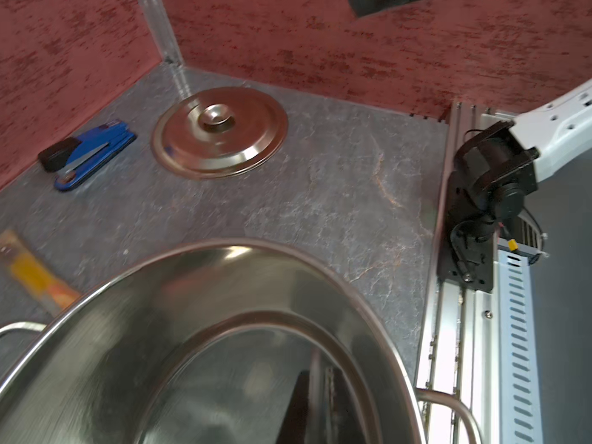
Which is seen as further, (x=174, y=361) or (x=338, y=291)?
(x=174, y=361)

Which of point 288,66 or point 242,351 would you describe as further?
point 288,66

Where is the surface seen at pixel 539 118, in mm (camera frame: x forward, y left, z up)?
(285, -262, 104)

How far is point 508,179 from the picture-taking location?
11.42 inches

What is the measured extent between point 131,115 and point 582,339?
0.84m

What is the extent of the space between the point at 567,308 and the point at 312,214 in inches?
14.33

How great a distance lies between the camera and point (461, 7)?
0.48 meters

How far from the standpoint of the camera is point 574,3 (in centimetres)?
41.6

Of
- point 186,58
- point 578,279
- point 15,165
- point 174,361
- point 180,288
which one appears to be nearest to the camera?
point 180,288

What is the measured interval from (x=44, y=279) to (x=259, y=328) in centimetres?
29.9

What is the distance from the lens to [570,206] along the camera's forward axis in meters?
0.42

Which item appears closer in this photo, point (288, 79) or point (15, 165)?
point (15, 165)

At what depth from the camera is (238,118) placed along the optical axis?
1.917 ft

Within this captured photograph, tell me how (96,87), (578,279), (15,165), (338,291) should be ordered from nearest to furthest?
1. (338,291)
2. (578,279)
3. (15,165)
4. (96,87)

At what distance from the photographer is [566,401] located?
0.29 meters

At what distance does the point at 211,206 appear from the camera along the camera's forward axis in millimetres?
483

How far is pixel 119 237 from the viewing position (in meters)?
0.46

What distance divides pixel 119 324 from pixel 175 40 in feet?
2.50

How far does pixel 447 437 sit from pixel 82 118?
0.83 metres

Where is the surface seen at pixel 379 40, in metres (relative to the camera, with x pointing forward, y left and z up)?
(0.575, -0.173, 0.350)

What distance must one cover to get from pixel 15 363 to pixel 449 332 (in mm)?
400

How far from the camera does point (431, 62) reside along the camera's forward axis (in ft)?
1.85

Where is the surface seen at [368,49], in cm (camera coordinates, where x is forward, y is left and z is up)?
(59.8, -15.6, 34.4)
